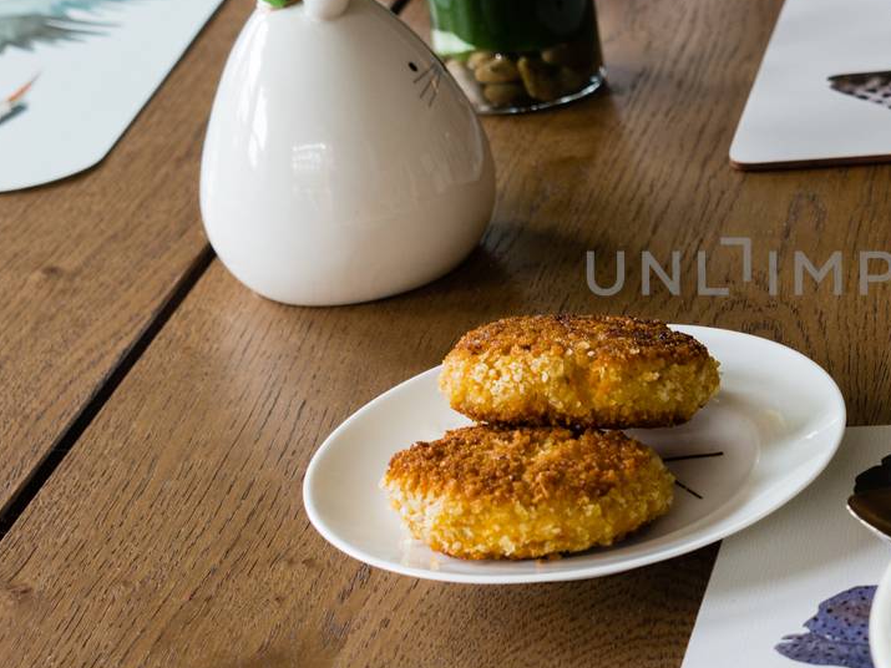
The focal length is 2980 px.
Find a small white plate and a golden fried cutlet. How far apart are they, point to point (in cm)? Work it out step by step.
Small white plate: at (704, 460), depth ≈ 101.4 cm
Golden fried cutlet: at (526, 490), depth ≈ 95.7 cm
Offset in the image plane ≈ 5.4 cm
Depth offset = 101.4 - 95.7 = 5.7 cm
Total distance = sqrt(offset in the image plane^2 + depth offset^2) = sqrt(5.4^2 + 5.7^2) = 7.9 cm
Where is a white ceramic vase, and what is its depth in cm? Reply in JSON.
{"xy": [339, 143], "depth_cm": 113.2}
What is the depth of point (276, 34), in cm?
112.8
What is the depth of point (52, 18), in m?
1.469
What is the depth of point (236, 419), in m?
1.088
